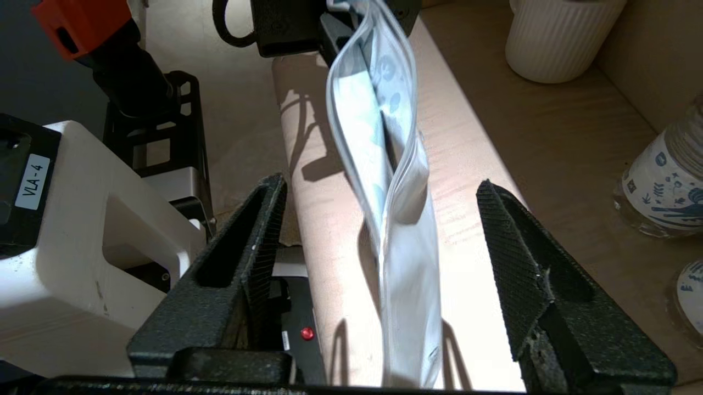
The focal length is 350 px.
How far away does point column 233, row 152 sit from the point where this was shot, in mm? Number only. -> 1464
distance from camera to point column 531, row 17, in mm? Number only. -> 341
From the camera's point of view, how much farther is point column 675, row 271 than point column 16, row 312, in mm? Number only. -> 66
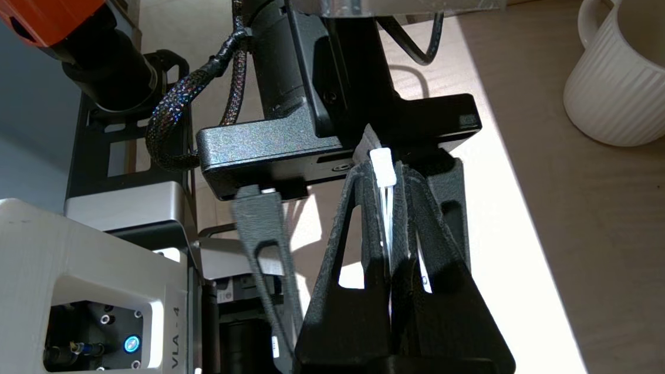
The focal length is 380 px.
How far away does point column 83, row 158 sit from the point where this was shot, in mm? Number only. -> 511
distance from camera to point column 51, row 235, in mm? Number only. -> 259
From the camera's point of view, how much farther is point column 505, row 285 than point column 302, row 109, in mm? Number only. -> 132
